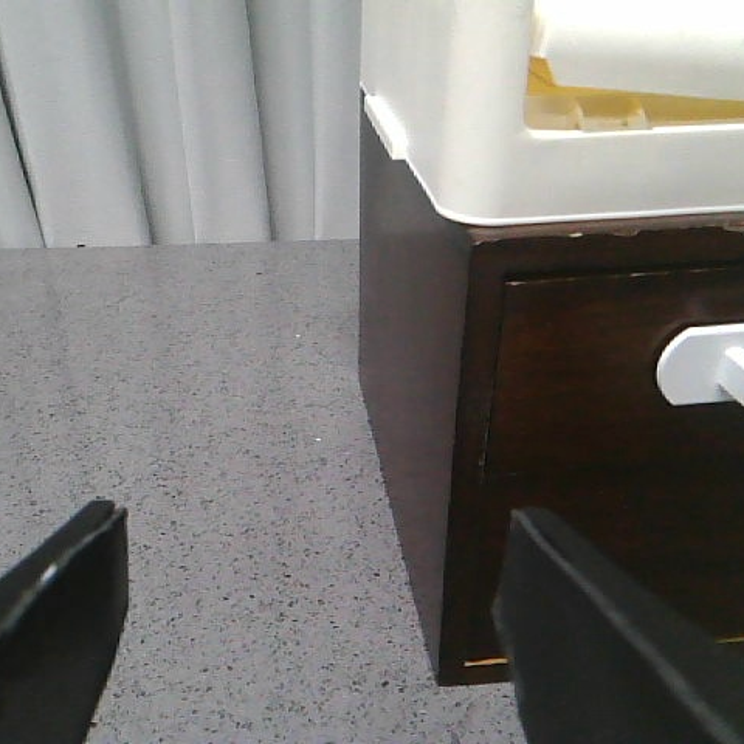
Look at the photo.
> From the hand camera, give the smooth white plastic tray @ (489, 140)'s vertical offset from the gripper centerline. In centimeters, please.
4.8 cm up
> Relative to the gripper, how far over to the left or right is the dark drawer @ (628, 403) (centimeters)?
11.0 cm to the right
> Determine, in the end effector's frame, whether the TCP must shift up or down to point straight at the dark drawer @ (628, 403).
down
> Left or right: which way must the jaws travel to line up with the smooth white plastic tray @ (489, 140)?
right
